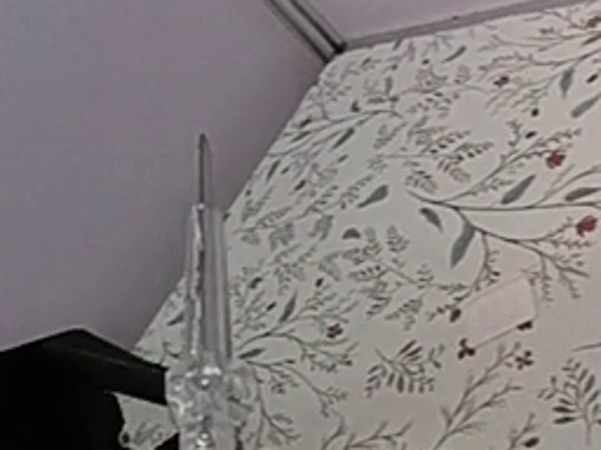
- Does the spot at pixel <466, 22> lie beyond 400 millimetres of the camera? (Y/N)
= Y
- Compute the depth of the spot at pixel <426, 123> in camera coordinates. Measure in mm. No need to be exact. Digits only.
= 685
- How much distance lies between the spot at pixel <259, 261> and the spot at pixel <379, 106>, point to point, in mm? No need to be exact. Digits only.
= 188
- distance from camera to the spot at pixel <588, 296>, in mm? No need to be exact. Digits only.
= 447
- Say the depth of the spot at pixel <379, 106>. Measure in mm. No need to be exact. Digits only.
= 763
- Tell me the distance between the camera and the spot at pixel <118, 120>. Measure in mm. No need to be exact. Digits only.
= 821
- Calculate the distance from the spot at pixel <367, 219> to the spot at pixel <426, 123>. Measure in mm. No need to be exact. Digits only.
= 103
